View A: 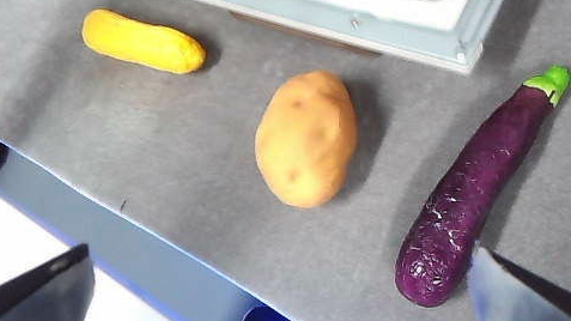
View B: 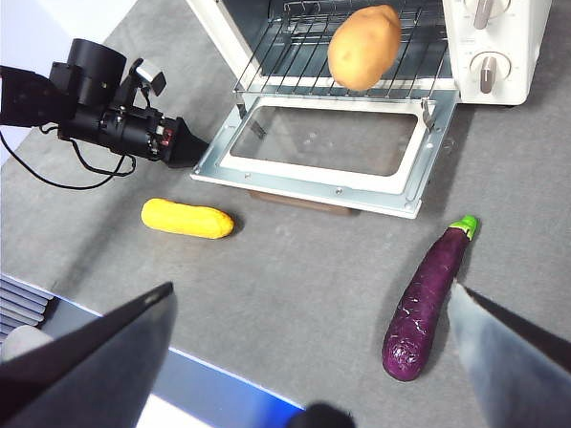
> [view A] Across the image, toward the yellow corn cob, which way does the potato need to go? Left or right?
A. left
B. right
A
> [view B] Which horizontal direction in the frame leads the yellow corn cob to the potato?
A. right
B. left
A
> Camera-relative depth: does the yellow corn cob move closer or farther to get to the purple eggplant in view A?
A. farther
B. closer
B
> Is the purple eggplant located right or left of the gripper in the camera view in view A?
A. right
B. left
A
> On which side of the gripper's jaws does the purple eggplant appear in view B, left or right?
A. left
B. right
B
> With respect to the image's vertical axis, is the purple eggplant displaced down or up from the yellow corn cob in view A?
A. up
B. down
B
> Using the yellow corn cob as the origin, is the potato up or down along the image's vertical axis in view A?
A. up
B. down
B
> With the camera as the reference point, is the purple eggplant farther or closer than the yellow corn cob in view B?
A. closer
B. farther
A
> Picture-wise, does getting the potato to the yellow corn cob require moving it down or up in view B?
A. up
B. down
B
